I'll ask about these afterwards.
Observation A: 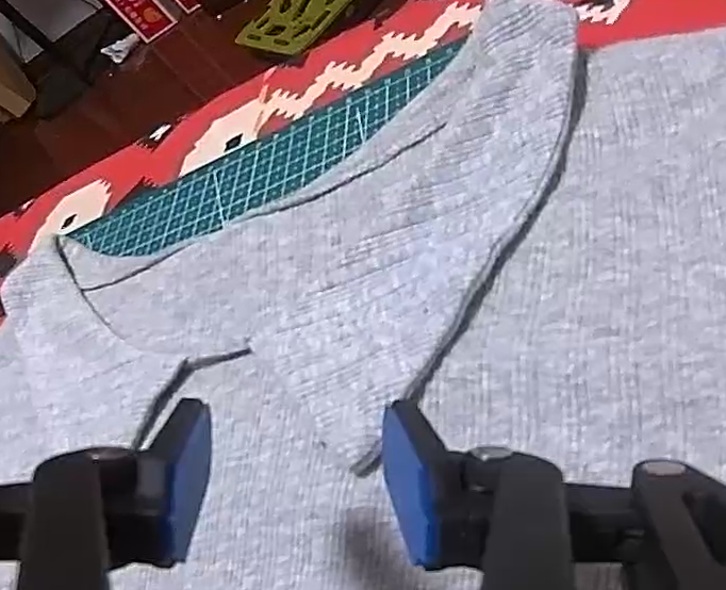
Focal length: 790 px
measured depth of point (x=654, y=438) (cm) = 16.9
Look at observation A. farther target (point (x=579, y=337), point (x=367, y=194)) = point (x=367, y=194)
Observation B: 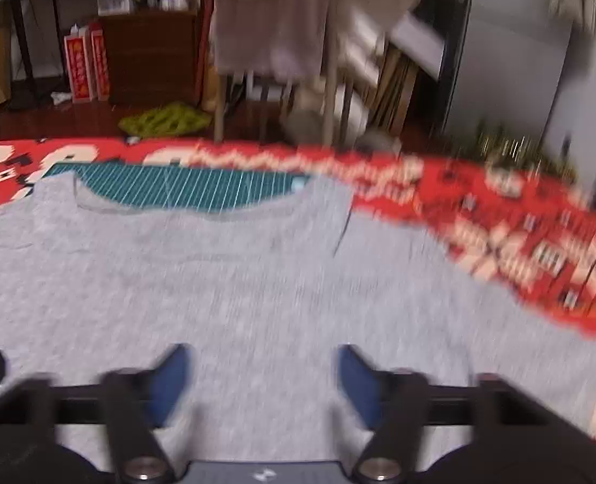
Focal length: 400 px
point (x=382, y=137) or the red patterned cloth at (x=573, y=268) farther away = point (x=382, y=137)
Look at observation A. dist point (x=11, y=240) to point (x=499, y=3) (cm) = 36.8
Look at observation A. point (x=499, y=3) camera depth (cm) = 25.4
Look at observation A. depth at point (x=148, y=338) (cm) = 30.0
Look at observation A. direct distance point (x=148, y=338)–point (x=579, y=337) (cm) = 17.3
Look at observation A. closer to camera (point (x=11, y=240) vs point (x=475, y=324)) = point (x=475, y=324)
